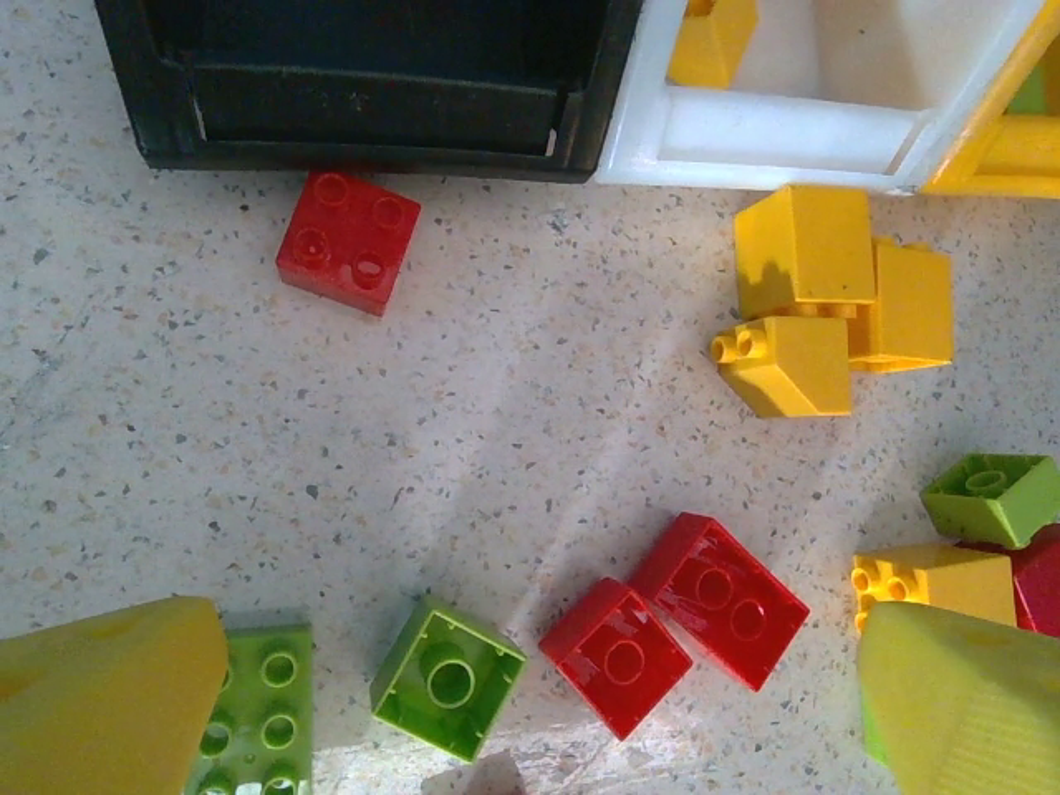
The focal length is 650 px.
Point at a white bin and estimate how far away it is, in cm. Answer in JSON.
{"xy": [779, 133], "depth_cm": 19.4}
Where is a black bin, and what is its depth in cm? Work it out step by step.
Location: (366, 98)
Opposite edges: (121, 91), (618, 91)
Span in the image = 618 − 121 = 497 px
Physical span ≈ 11.9 cm
Depth = focal length × physical span / span in the image = 650 × 11.9 / 497 = 15.6 cm
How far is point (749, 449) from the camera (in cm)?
23.1
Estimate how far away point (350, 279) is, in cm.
17.9
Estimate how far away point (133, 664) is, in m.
0.07
